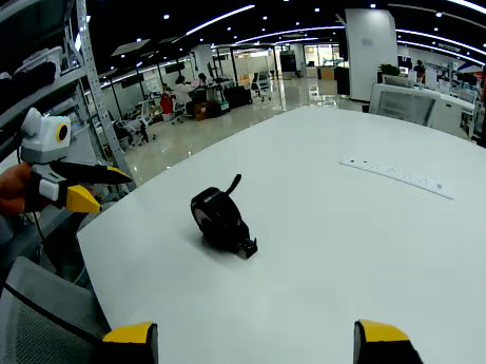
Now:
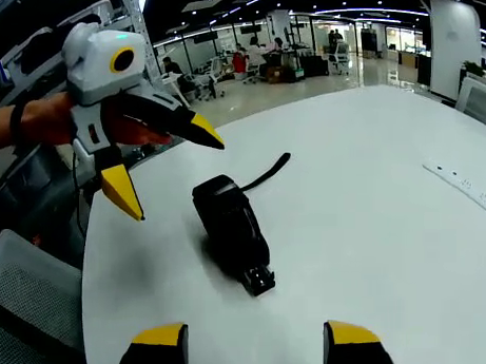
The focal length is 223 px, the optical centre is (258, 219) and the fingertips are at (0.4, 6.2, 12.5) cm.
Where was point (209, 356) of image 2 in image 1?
[221, 317]
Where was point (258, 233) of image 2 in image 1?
[241, 221]
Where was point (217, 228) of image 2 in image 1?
[211, 224]
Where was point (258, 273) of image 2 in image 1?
[245, 244]
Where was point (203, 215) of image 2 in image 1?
[198, 218]
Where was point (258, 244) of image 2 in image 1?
[242, 224]
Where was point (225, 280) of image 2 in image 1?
[221, 255]
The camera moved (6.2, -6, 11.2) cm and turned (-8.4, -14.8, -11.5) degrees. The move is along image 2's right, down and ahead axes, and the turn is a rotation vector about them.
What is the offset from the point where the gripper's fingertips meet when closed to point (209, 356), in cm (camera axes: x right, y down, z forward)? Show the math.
Same point in image 1: (221, 317)
Lens distortion: too large to triangulate
Depth ≈ 16.9 cm
Right of the camera ≈ -4.4 cm
Down from the camera ≈ 12.1 cm
Offset = (right, down, depth) - fingertips = (-4.4, 12.1, 16.9) - (0.4, 6.2, 12.5) = (-4.8, 5.9, 4.4) cm
If I closed now, would that point be between the fingertips? no
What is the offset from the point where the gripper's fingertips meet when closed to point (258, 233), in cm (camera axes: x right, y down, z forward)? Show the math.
Same point in image 1: (241, 221)
Lens distortion: small
Corrected for the turn = (241, 221) rotated by (8.4, 14.8, 11.5) degrees = (302, 190)
Shift in x = 302 - 258 = 44 px
Pixels from centre = 302 - 258 = 44 px
Depth = (focal length × move right - pixels from centre × move ahead) / shift = (223 × 6.2 - 44 × 11.2) / 44 = (1382.6 - 492.8) / 44 = 889.8 / 44 = 20.2 cm
Right of the camera = (x - centre x) × depth / focal length = (258 - 258) × 20.2 / 223 = 0.0 cm
Down from the camera = (y - centre y) × depth / focal length = (233 - 219) × 20.2 / 223 = 1.3 cm
Offset = (right, down, depth) - fingertips = (0.0, 1.3, 20.2) - (0.4, 6.2, 12.5) = (-0.4, -4.9, 7.7) cm
If I closed now, would that point be between the fingertips? no
